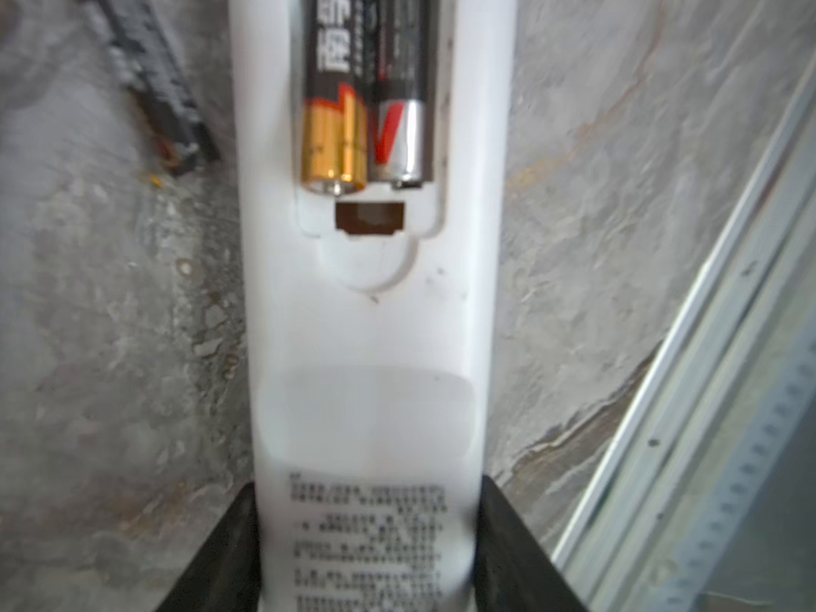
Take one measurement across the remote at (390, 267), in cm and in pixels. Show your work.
True span: about 4.5 cm
Edge pixels: (244, 267), (497, 267)
Span in pixels = 497 - 244 = 253 px
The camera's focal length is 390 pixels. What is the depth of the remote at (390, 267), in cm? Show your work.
Distance from the camera = focal length * true span / span in pixels = 390 * 4.5 / 253 = 6.9 cm
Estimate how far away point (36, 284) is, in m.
0.076
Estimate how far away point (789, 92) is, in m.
0.143
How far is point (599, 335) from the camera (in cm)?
13.8
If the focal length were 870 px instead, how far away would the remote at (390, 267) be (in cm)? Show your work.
Distance from the camera = focal length * true span / span in pixels = 870 * 4.5 / 253 = 15.5 cm
